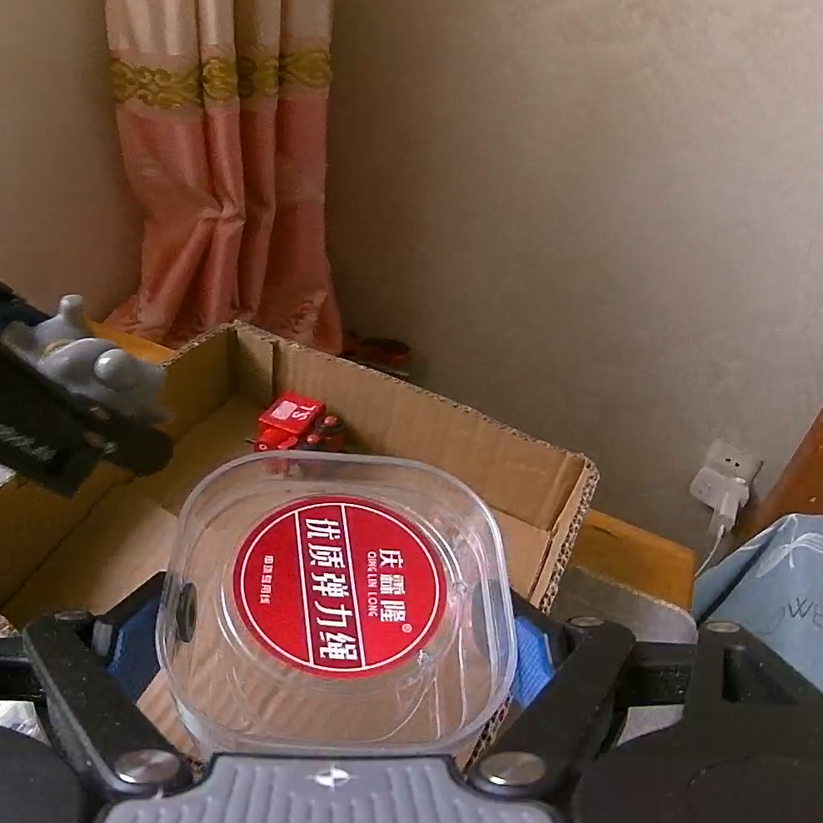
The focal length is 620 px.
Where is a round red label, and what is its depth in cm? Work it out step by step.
Pixel: (336, 584)
Opposite edges: (233, 587), (446, 587)
Size in the image = 446 - 233 = 213 px
Actual size ~ 4.0 cm
Distance from the camera = focal length * actual size / size in the image = 620 * 4.0 / 213 = 11.6 cm
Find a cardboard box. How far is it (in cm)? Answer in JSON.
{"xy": [31, 554], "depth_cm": 31.0}
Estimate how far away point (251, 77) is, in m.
0.584
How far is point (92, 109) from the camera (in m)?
0.624
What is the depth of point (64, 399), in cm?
17.0
